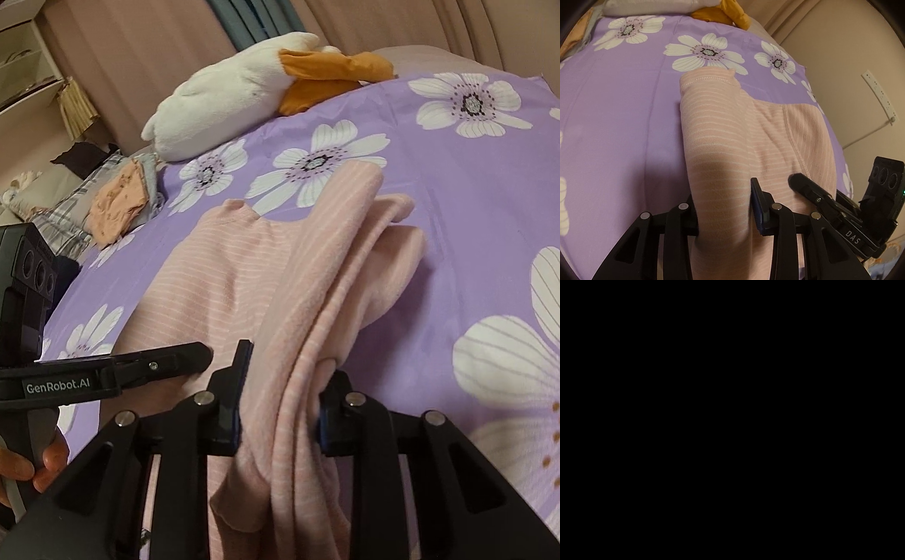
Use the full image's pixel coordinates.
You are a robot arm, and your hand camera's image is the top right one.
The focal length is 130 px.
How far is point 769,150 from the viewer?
14.6cm

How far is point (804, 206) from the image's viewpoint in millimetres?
122

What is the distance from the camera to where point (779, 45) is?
1.076 meters

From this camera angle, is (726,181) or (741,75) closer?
(726,181)

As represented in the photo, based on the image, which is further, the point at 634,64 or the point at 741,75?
the point at 741,75

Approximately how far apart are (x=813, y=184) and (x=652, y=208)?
167 mm

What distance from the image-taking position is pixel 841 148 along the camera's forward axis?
1.510ft

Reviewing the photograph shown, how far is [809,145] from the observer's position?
0.142 meters

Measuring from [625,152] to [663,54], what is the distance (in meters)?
0.242

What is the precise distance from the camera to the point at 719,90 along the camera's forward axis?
11.5cm

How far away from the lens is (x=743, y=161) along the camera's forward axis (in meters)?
0.101

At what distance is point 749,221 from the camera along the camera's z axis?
0.279 feet

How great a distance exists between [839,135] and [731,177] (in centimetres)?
102.4

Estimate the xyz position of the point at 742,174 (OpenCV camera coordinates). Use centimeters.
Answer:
(0.8, 1.9, 9.5)

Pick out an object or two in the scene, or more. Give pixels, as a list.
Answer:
- power strip [879,95]
- purple flowered bedsheet [616,112]

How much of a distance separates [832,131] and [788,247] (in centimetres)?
61.3

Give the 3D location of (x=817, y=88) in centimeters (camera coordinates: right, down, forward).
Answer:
(70.7, -49.0, 85.9)

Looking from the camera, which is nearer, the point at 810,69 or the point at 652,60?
the point at 652,60
